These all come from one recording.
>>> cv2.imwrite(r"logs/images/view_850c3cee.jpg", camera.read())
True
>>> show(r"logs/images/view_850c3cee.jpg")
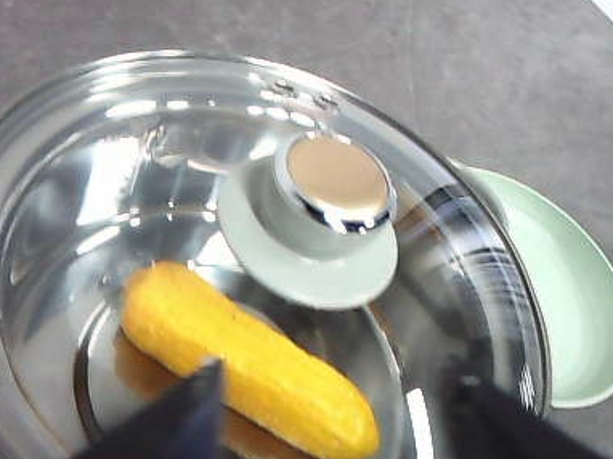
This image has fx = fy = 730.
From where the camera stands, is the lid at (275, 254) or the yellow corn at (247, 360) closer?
lid

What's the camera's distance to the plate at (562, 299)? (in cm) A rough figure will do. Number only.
54

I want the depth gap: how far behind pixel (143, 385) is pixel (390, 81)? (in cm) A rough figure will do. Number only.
32

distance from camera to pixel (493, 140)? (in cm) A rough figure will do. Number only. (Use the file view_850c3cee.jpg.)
64

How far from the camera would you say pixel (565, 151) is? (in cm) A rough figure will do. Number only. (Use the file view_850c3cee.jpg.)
68

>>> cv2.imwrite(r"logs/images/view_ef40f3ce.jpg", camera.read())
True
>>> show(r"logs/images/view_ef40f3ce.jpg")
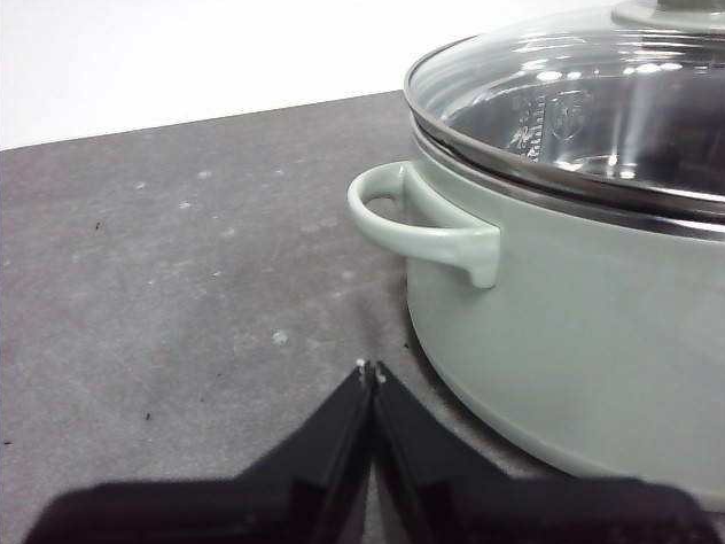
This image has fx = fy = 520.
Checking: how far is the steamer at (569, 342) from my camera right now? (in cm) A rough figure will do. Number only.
19

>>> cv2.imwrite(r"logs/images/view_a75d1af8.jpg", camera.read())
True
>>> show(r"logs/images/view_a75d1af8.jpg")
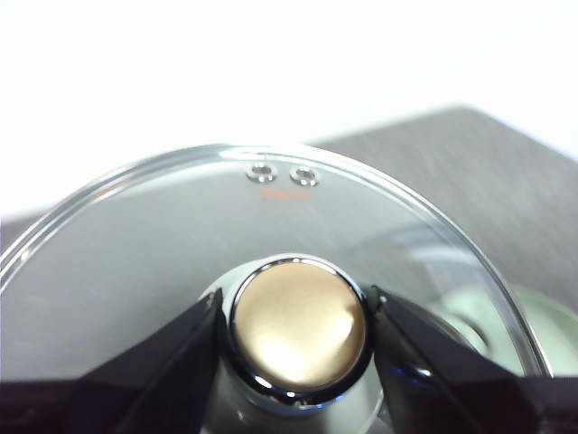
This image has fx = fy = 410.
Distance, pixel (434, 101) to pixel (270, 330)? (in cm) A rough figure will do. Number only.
93

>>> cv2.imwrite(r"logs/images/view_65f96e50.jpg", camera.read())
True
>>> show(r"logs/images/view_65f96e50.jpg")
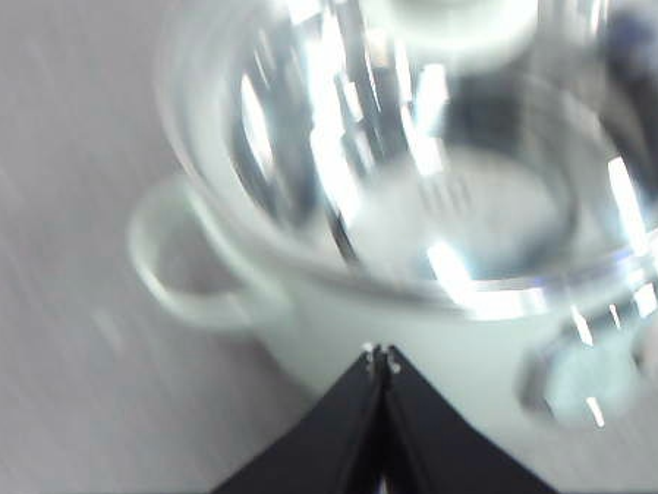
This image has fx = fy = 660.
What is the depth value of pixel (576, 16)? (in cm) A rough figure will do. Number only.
31

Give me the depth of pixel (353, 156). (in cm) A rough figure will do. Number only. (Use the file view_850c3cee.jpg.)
26

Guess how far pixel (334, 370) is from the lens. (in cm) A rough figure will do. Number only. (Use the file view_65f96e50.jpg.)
31

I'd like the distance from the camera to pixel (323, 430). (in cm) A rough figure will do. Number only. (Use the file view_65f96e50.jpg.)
10

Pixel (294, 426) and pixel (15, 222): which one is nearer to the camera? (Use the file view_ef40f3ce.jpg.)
pixel (294, 426)

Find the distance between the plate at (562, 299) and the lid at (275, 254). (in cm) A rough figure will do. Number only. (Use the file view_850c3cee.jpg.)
36

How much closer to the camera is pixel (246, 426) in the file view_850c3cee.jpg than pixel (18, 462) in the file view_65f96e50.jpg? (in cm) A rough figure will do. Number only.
7

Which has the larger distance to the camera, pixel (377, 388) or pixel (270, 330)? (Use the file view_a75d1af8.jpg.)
pixel (377, 388)

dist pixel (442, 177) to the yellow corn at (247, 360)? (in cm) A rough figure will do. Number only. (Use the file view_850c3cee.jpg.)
13

